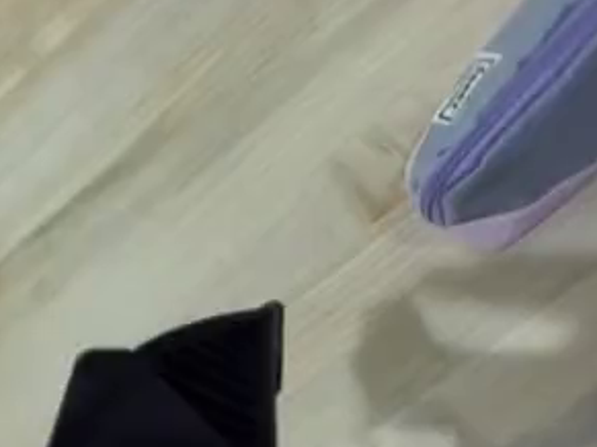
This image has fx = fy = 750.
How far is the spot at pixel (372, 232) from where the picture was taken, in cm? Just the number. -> 42.1
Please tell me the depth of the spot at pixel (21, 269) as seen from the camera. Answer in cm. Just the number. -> 49.7
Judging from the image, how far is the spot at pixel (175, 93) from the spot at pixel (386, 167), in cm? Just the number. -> 14.3
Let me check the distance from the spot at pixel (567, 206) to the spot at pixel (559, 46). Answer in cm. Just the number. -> 11.0
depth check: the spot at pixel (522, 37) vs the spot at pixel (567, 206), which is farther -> spot at pixel (567, 206)
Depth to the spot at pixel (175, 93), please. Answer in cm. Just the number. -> 46.7
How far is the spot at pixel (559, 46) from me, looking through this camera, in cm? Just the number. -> 30.5
